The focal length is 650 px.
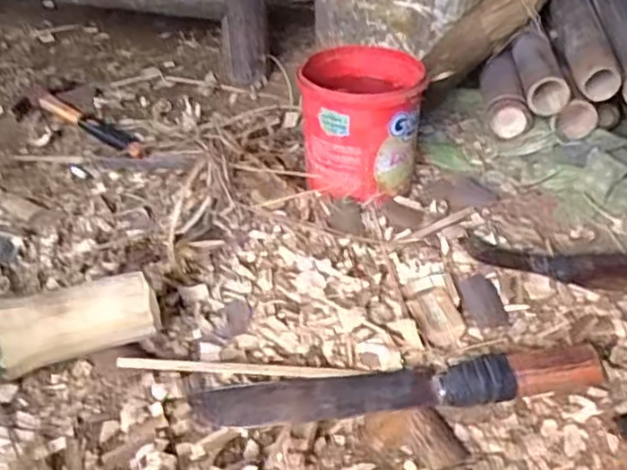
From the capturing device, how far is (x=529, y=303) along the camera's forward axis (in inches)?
25.86

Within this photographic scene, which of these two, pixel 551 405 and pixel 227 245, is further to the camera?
pixel 227 245

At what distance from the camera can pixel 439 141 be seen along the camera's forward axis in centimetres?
86.1

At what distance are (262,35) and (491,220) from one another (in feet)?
1.639

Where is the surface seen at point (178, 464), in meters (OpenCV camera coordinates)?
(-0.105, 0.179, 0.513)

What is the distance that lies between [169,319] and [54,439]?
0.143m

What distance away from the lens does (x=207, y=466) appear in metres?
0.517

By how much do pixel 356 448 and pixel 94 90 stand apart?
0.704 metres

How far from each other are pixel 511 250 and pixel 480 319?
0.102 meters

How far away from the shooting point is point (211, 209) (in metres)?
0.699

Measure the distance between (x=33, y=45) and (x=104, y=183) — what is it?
0.458 meters

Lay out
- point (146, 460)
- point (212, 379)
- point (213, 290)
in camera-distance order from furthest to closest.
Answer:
point (213, 290) → point (212, 379) → point (146, 460)

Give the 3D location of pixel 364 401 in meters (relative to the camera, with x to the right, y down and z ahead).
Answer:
(0.043, 0.140, 0.542)

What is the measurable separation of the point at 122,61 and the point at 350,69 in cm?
48.0

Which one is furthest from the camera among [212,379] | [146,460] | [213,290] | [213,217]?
[213,217]

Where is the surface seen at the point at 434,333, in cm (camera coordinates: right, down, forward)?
(11.4, 9.2, 60.1)

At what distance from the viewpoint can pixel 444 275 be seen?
66.6 cm

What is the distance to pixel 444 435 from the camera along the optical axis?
0.531m

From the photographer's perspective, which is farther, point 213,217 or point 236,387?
point 213,217

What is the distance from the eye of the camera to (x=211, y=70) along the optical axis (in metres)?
1.037

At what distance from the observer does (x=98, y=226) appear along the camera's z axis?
0.717 metres

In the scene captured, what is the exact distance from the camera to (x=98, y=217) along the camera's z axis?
0.727 meters

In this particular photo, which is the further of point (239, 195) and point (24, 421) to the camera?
point (239, 195)
